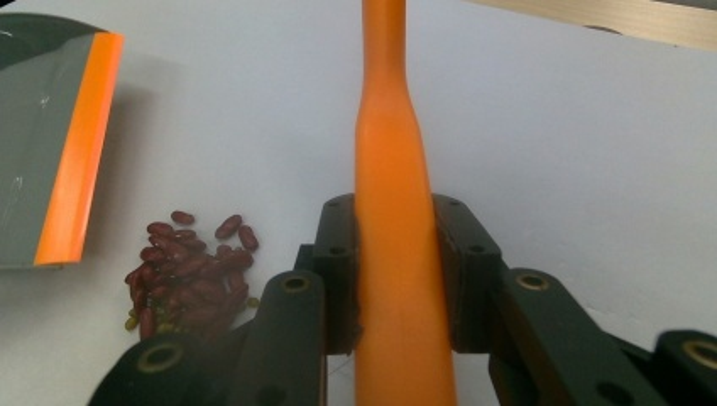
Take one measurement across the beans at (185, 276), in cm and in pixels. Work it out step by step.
Actual size ~ 5.6 cm
Edges: (127, 276), (244, 276)
Apparent size = 244 - 127 = 117 px
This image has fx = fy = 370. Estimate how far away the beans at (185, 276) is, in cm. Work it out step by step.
Distance = focal length * actual size / apparent size = 370 * 5.6 / 117 = 17.7 cm
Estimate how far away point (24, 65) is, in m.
0.245
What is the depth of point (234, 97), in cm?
26.4
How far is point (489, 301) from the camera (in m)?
0.073
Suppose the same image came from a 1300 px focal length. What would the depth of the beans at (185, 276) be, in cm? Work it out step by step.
Distance = focal length * actual size / apparent size = 1300 * 5.6 / 117 = 62.2 cm
